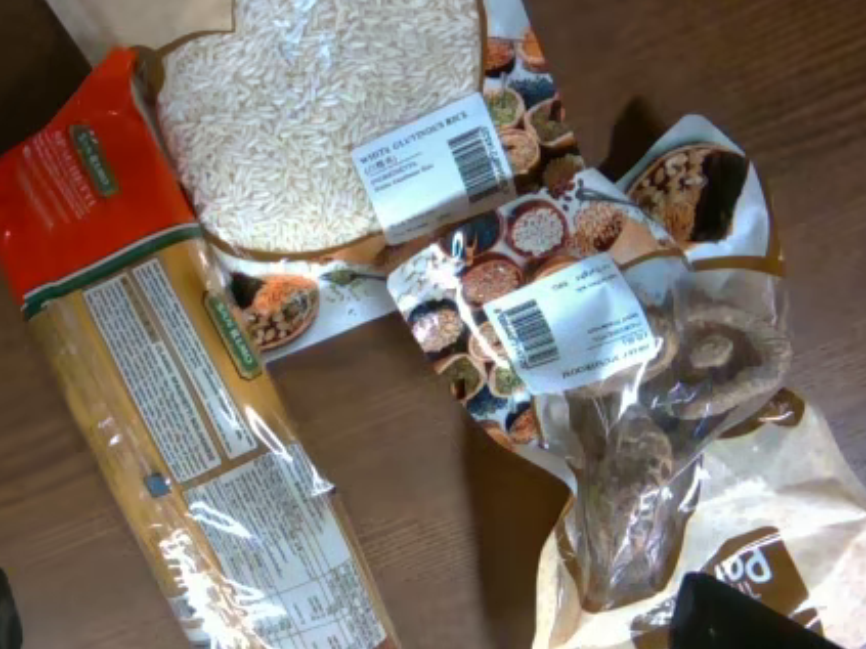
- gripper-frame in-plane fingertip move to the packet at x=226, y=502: Left 0.04 m, down 0.07 m.
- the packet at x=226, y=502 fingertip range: 0.15 m.
